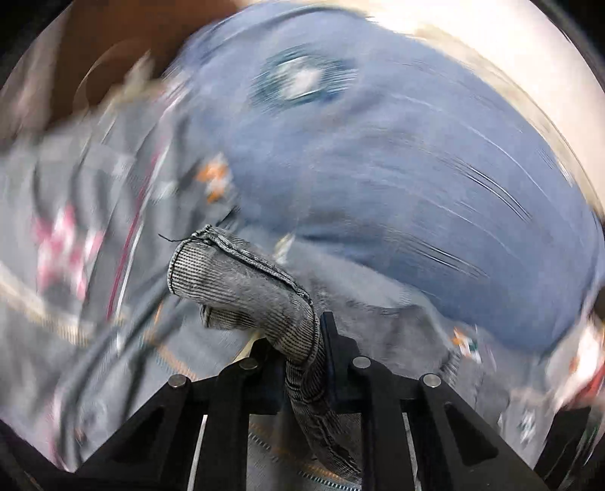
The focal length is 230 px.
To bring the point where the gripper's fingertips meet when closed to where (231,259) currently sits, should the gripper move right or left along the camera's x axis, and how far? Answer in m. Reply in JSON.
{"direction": "left", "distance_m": 0.026}

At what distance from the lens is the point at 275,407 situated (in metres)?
0.07

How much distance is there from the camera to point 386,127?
0.29m

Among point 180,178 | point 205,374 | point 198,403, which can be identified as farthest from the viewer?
point 180,178

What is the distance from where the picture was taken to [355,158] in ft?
1.06

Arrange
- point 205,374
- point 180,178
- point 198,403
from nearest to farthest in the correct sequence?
point 198,403
point 205,374
point 180,178

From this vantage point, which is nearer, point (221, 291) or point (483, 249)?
point (221, 291)

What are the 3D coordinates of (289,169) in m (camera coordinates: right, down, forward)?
(-0.019, -0.141, 0.346)

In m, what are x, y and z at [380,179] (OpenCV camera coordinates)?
(0.121, -0.123, 0.328)

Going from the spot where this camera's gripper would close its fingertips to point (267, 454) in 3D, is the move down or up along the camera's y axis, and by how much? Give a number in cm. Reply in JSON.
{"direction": "down", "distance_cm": 15.7}

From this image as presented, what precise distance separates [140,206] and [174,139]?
134mm

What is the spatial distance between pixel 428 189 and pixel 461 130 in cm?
11.1

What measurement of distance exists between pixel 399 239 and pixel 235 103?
0.36 metres

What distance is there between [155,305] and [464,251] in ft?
1.59

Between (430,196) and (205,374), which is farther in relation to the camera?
(430,196)

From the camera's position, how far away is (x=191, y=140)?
0.33 m

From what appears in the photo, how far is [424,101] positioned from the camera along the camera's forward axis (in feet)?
0.76

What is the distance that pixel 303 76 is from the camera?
0.938 ft

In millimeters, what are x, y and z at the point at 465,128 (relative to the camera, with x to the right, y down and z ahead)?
(232, -186, 230)

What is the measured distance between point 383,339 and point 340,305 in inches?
2.78

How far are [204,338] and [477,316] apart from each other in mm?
513

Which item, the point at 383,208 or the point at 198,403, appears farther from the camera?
the point at 383,208

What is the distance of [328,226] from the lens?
380 millimetres

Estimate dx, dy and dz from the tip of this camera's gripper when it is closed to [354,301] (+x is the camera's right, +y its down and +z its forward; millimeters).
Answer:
(71, 22, 173)

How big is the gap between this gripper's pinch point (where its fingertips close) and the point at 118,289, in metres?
0.23

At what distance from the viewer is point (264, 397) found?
0.07m

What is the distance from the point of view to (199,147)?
1.106ft
